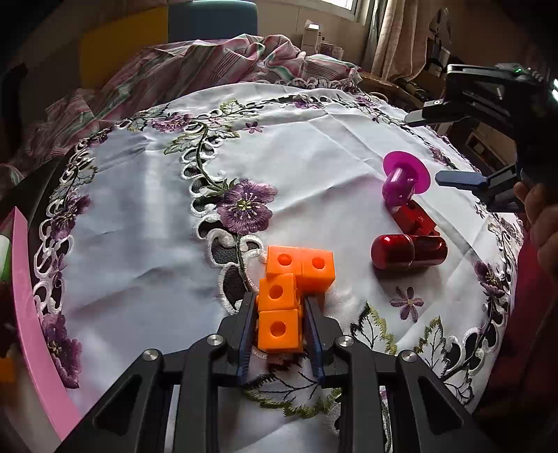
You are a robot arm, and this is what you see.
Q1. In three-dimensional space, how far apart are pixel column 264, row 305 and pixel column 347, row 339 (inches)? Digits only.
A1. 1.8

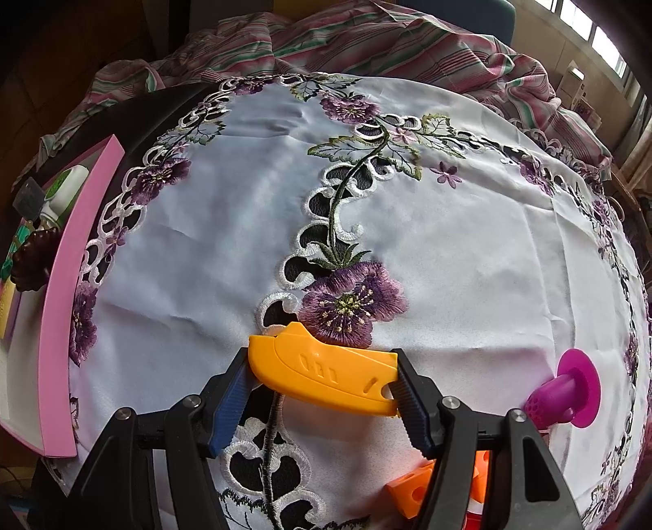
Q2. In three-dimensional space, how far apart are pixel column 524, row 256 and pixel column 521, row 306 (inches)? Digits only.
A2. 1.9

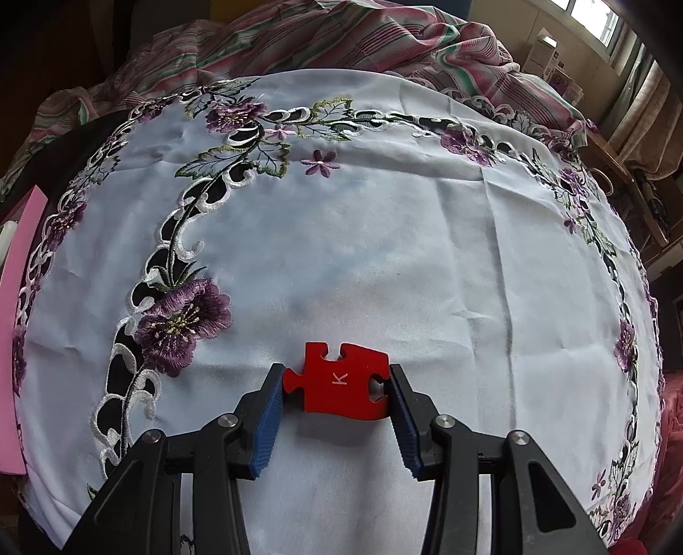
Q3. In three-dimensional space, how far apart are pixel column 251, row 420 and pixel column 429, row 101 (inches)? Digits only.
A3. 13.7

